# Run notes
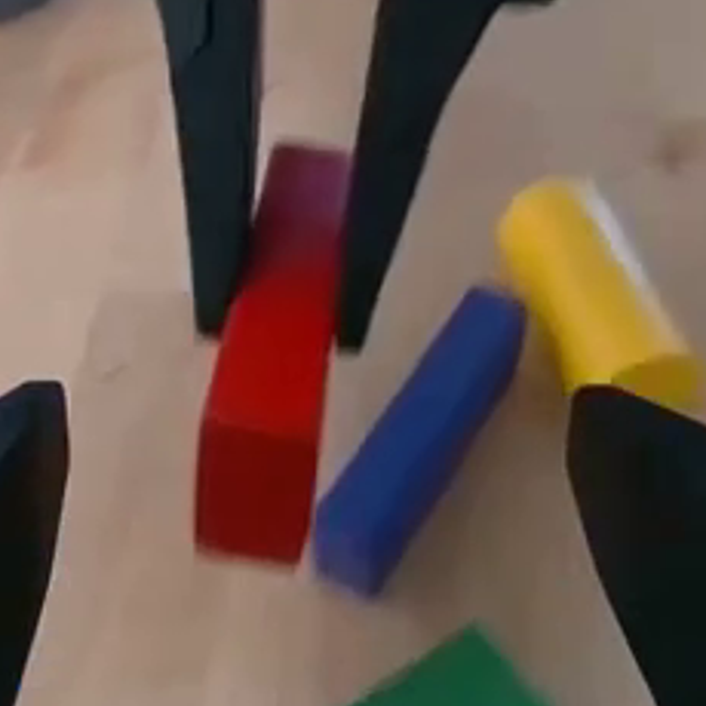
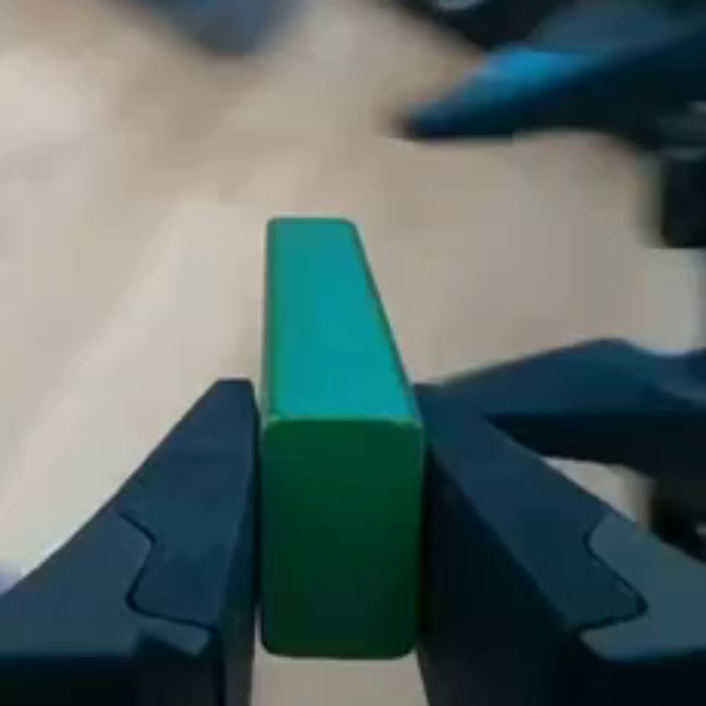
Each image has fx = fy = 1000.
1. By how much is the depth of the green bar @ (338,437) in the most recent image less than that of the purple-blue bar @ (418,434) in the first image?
13.5 cm
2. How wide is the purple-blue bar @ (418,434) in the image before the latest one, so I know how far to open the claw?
2.1 cm
